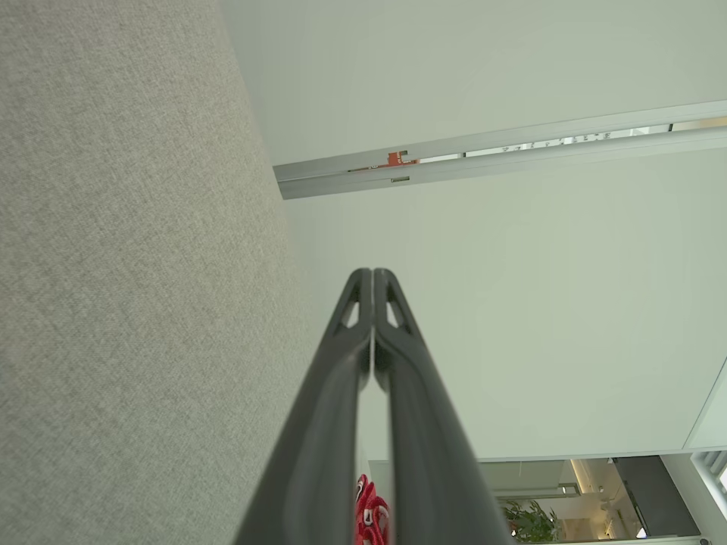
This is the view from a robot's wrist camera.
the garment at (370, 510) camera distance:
53.0 cm
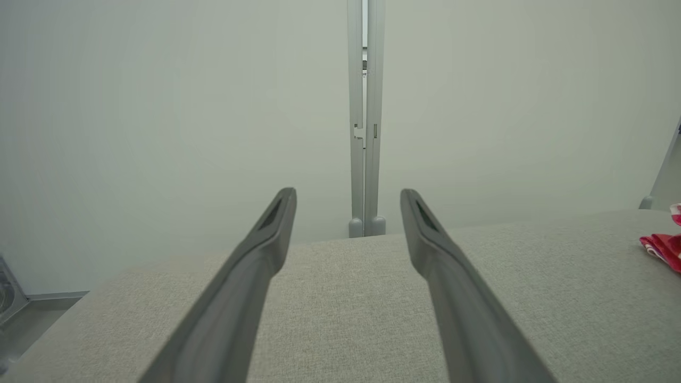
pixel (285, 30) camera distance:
55.4 cm
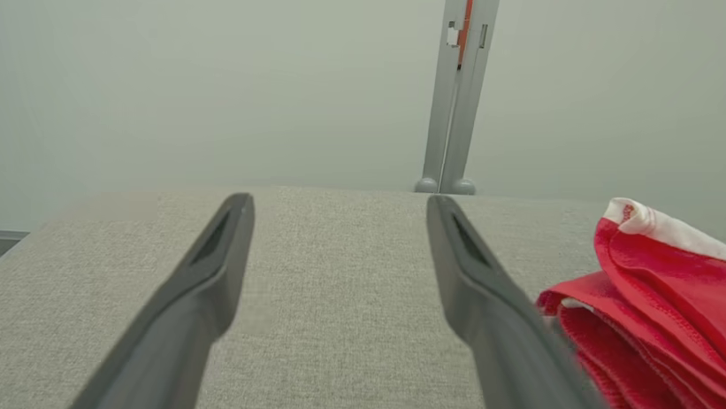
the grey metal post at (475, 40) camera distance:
66.0 cm
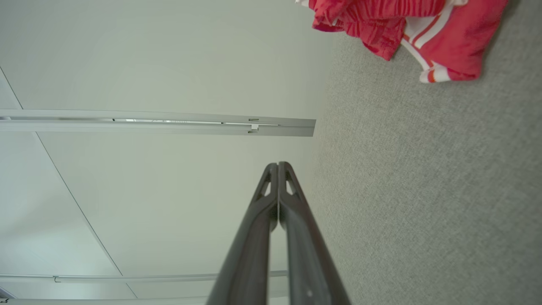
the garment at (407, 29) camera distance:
16.5 cm
